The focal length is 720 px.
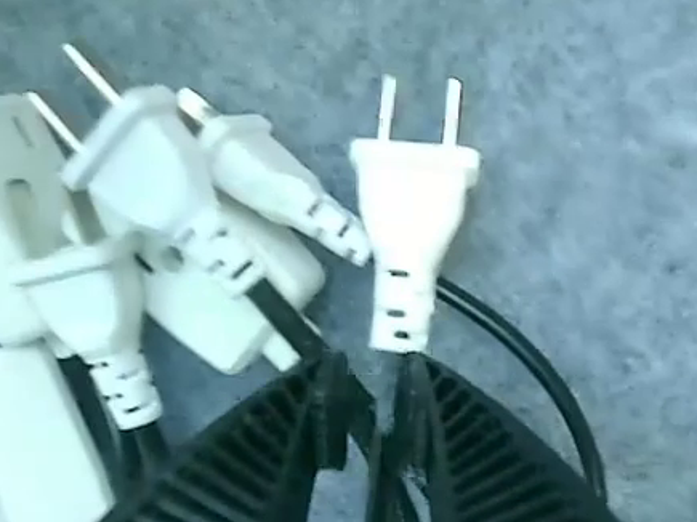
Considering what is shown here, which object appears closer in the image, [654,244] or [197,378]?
[654,244]

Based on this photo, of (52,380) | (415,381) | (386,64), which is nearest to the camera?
(415,381)

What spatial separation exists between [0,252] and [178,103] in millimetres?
48

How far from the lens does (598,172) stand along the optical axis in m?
0.136

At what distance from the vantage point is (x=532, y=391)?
152 mm

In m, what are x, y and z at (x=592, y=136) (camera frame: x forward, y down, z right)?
(0.135, -0.024, 0.046)

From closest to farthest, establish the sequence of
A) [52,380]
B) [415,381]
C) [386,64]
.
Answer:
[415,381] → [386,64] → [52,380]

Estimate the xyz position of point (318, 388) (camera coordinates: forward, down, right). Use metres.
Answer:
(0.118, 0.021, -0.005)

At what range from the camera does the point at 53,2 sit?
0.169 m

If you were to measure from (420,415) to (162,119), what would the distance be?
0.247 ft

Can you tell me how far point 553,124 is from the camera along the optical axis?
0.449ft

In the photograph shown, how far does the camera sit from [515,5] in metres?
0.134

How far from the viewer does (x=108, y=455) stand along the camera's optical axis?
178 millimetres

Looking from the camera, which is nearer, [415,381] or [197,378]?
[415,381]

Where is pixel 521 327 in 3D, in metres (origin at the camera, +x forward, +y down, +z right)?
(0.150, 0.014, 0.036)

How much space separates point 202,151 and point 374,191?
1.42 inches

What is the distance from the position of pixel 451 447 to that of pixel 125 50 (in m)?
0.116

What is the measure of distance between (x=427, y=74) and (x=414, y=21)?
0.010 meters

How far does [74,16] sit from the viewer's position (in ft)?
0.550

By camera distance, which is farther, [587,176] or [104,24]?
[104,24]

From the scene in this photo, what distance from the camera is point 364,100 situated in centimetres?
14.9

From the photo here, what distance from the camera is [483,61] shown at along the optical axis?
13.9 centimetres

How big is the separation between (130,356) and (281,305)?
34mm
